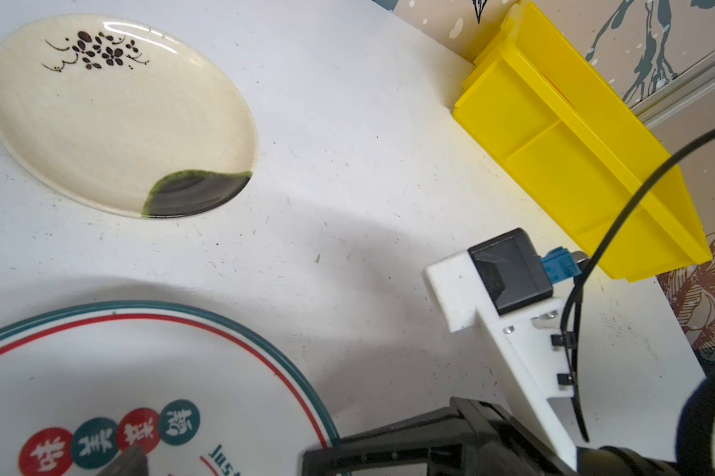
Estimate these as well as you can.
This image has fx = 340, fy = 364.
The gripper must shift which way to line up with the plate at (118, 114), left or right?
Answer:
Left
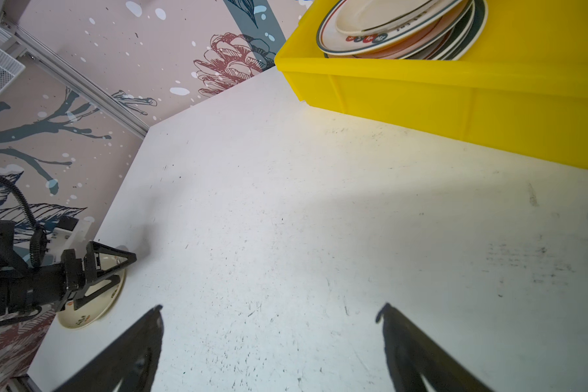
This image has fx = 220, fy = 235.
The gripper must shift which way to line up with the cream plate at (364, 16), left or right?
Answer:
Right
